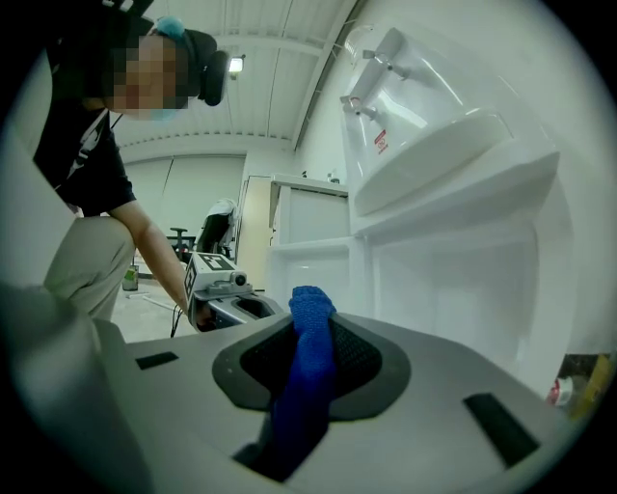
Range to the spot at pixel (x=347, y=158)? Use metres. That's 0.303 m.
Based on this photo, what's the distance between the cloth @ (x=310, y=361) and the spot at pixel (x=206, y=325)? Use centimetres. Best guess: 20.5 cm.
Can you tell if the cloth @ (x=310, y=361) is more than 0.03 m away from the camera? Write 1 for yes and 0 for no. 1
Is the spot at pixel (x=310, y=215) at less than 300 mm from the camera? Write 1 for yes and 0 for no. 0
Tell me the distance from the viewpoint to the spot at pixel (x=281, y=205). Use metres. Depth: 0.736 m.
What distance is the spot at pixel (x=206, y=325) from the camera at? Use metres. It's about 0.184 m away.
